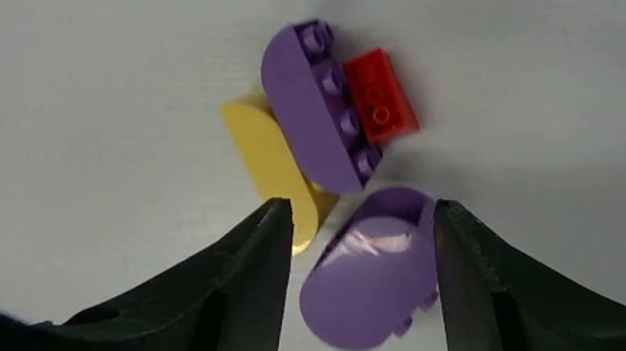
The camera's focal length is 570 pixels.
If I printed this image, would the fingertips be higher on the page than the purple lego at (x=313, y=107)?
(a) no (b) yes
a
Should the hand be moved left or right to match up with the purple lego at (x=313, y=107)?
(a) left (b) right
a
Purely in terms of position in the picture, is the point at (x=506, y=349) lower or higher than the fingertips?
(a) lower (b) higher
a
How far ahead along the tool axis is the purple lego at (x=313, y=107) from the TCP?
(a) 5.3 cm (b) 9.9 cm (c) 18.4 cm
a
